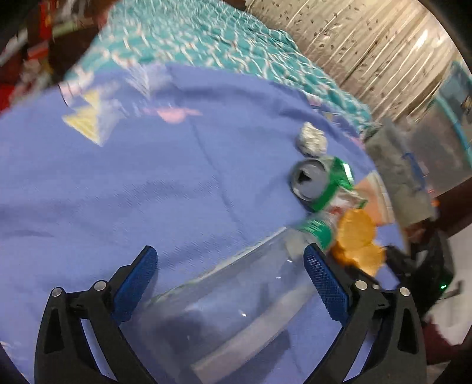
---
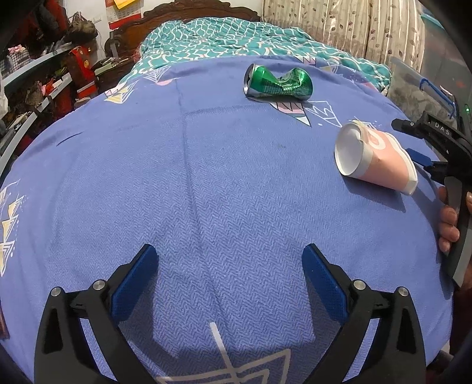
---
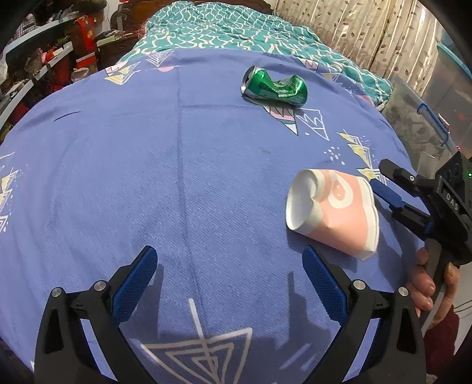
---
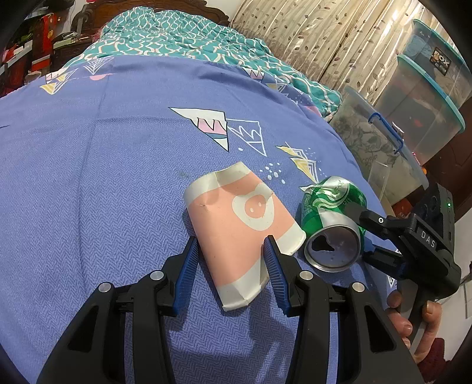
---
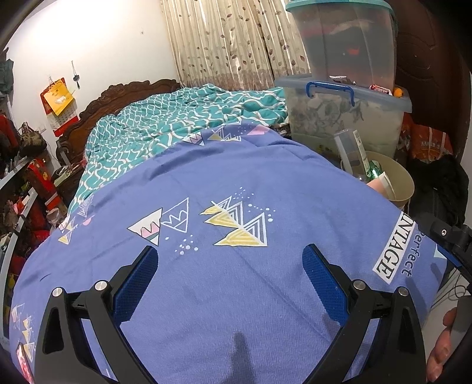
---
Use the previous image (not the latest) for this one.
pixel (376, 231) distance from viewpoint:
126 millimetres
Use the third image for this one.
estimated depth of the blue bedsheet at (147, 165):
166 millimetres
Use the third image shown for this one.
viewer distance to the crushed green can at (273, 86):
234 millimetres
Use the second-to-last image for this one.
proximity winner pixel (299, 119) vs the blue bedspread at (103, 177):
the blue bedspread at (103, 177)
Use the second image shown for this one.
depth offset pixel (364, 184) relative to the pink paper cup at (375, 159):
31 millimetres
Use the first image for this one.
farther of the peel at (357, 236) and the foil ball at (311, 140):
the foil ball
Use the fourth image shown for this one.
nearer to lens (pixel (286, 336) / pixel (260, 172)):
pixel (286, 336)
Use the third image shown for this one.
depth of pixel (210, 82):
276 millimetres
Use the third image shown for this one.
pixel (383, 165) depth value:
134 millimetres
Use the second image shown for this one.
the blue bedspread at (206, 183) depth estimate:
148 millimetres
